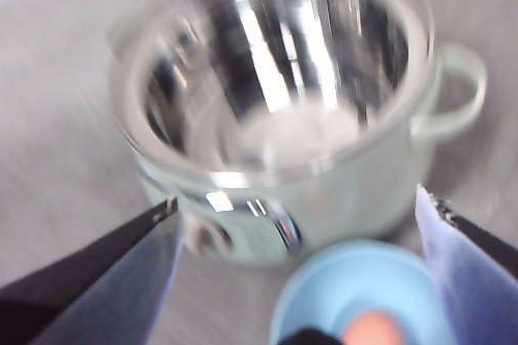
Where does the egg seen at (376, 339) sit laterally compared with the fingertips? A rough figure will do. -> right: 5cm
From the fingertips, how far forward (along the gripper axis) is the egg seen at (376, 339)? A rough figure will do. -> 11cm
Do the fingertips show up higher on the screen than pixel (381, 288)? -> yes
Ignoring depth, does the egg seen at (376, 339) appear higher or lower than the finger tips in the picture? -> lower
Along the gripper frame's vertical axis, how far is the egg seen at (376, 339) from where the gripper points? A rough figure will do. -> down: 17cm
